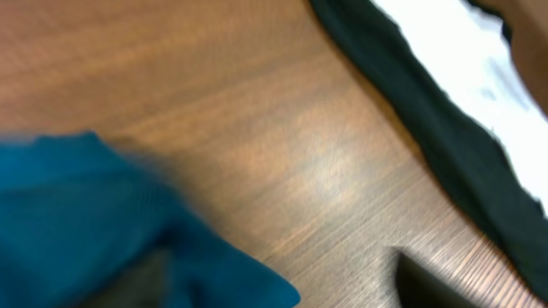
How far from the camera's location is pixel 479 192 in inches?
13.42

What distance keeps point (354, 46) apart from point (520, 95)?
27.6 centimetres

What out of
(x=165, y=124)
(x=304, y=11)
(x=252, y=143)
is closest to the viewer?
(x=165, y=124)

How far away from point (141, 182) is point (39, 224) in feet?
0.21

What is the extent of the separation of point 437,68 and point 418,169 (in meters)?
0.13

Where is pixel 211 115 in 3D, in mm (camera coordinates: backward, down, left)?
(-274, -34, 54)

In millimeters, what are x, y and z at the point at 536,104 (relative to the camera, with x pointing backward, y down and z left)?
(-445, -73, -386)

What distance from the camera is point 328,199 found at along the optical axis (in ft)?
0.94

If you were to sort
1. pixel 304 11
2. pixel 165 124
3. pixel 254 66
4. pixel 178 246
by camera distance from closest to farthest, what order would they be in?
pixel 178 246 < pixel 165 124 < pixel 254 66 < pixel 304 11

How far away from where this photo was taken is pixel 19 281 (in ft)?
0.63

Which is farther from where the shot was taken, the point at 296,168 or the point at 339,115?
the point at 339,115

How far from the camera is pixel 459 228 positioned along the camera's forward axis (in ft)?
1.09

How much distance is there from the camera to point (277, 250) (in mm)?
256

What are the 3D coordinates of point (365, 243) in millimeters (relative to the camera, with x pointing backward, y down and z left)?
(-287, 83, -85)

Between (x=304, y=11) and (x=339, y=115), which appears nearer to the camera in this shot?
(x=339, y=115)

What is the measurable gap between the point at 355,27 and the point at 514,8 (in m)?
0.38

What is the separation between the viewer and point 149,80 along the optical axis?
26.4cm

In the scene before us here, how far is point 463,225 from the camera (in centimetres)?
33.7

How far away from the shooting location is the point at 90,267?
0.668ft

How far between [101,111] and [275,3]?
8.48 inches

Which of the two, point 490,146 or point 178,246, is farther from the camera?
point 490,146

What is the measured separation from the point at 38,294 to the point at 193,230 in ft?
0.32

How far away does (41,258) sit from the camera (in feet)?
0.64
